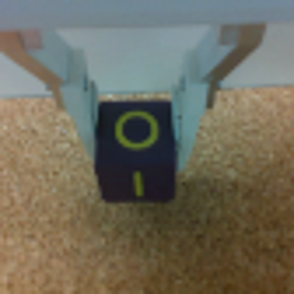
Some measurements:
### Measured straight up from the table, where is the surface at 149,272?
0.0 centimetres

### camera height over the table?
18.4 centimetres

